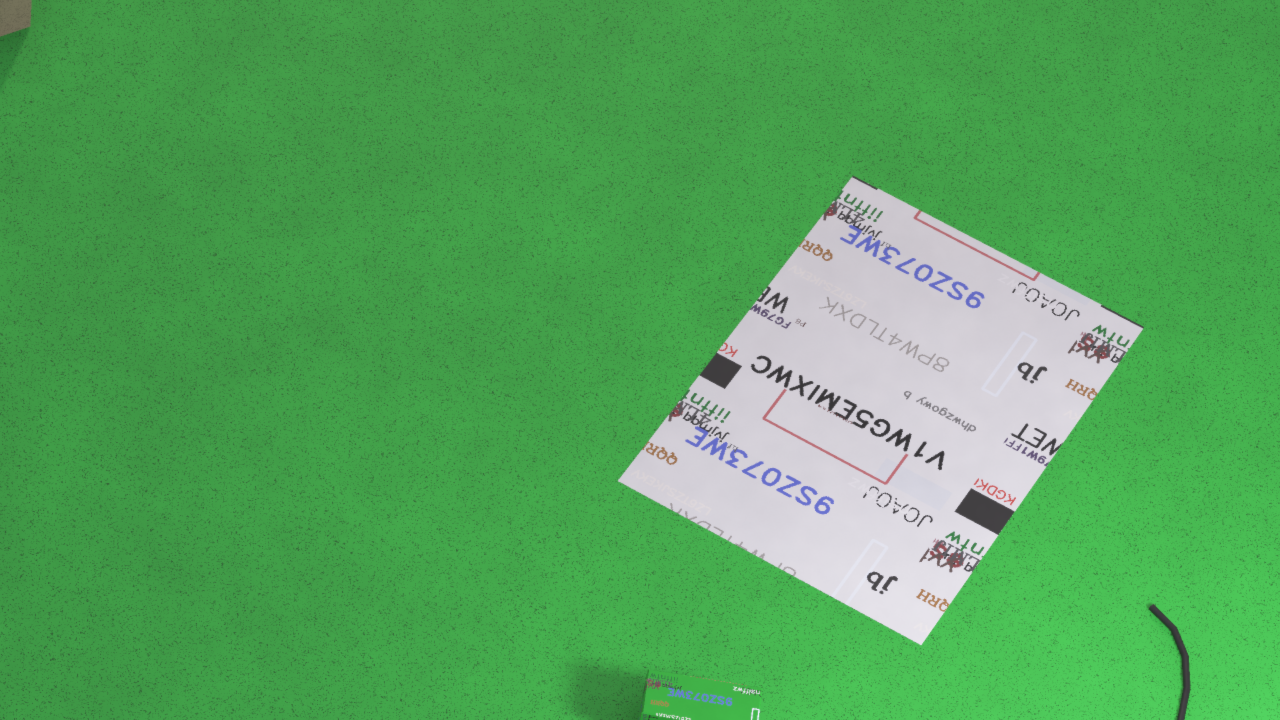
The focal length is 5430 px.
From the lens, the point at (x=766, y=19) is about 3.5 m away.
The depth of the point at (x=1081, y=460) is 3.3 m.
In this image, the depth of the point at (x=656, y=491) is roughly 3.3 m.
